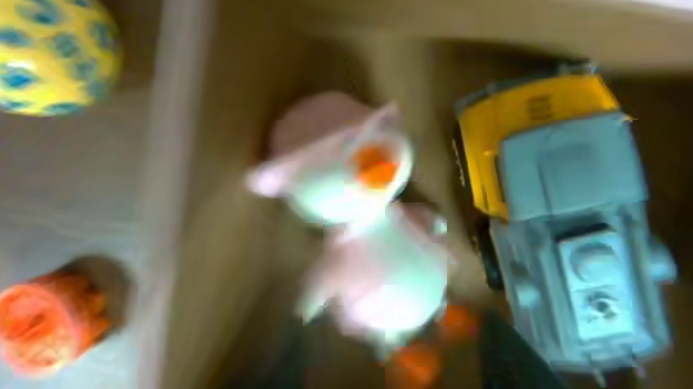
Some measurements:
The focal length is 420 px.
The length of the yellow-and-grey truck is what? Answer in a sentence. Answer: The true length of the yellow-and-grey truck, not its pixel size, is 10.2 centimeters.
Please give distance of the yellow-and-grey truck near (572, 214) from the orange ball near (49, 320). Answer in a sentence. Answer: In the real scene, the yellow-and-grey truck and the orange ball are separated by 25.8 centimeters, point to point.
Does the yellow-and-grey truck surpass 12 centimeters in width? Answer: No.
